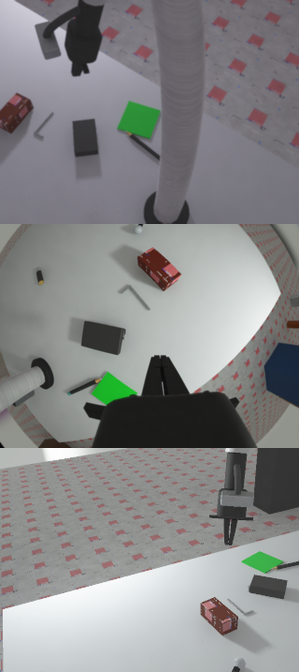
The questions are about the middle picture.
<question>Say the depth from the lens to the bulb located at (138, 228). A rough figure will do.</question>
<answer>186 mm.</answer>
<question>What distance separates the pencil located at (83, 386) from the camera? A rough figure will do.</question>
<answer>Depth: 221 mm.</answer>
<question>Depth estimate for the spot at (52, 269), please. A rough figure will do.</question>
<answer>I'd say 204 mm.</answer>
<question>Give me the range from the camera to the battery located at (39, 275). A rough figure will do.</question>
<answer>187 mm from the camera.</answer>
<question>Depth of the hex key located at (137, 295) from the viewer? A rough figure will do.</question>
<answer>Somewhere near 214 mm.</answer>
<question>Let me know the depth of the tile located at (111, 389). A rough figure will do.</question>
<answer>The tile located at (111, 389) sits about 228 mm away.</answer>
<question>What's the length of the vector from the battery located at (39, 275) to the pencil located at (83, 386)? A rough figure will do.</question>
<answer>roughly 321 mm</answer>
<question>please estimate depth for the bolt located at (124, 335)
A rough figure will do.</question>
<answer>Estimated at 219 mm.</answer>
